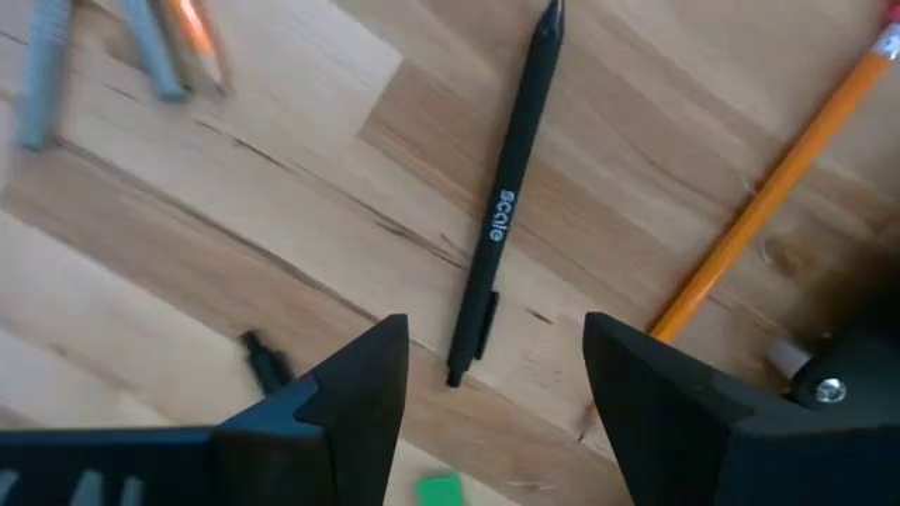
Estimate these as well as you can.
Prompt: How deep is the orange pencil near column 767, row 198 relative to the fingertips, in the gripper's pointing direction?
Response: I'd say 62 millimeters.

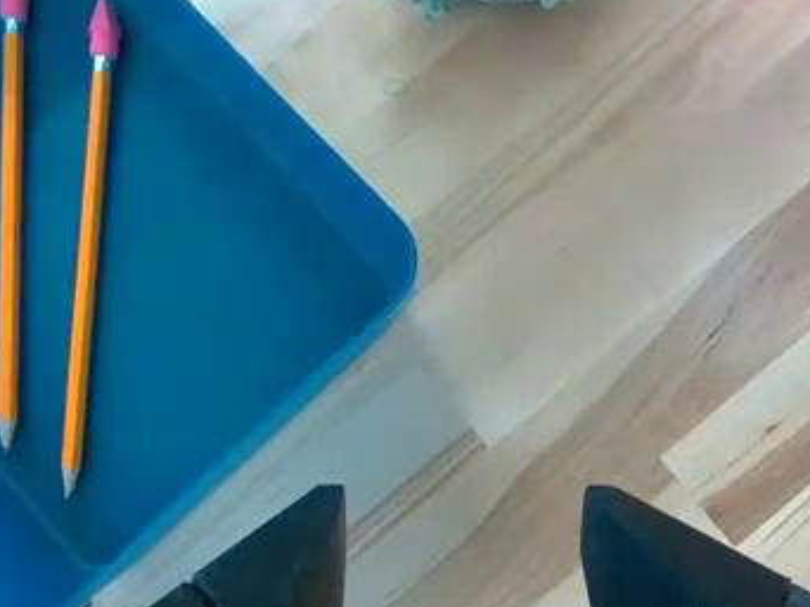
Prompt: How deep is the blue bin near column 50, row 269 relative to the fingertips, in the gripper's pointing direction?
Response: I'd say 213 millimeters.

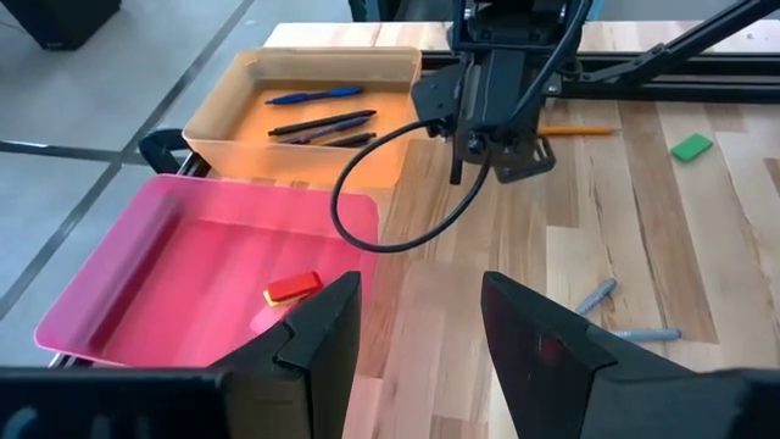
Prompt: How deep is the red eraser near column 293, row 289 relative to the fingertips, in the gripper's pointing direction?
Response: I'd say 226 millimeters.

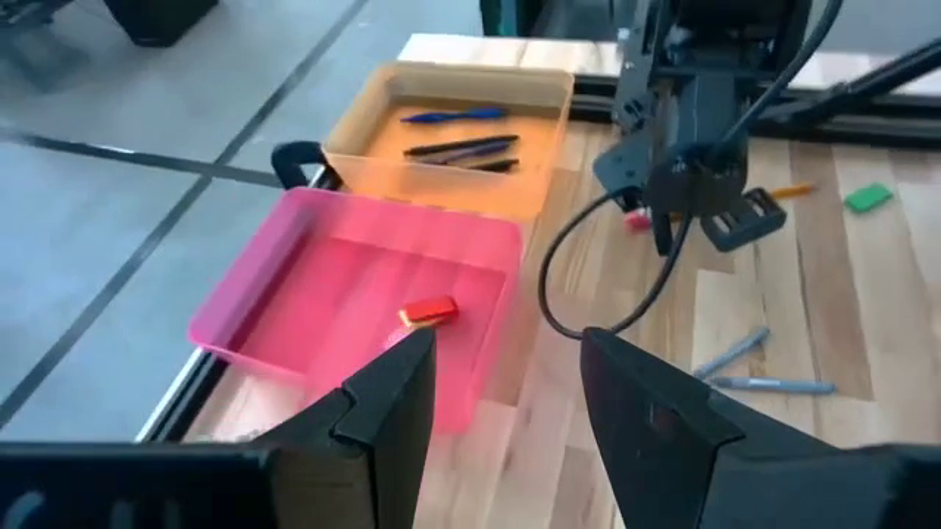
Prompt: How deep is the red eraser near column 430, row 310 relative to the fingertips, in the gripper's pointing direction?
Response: I'd say 300 millimeters.

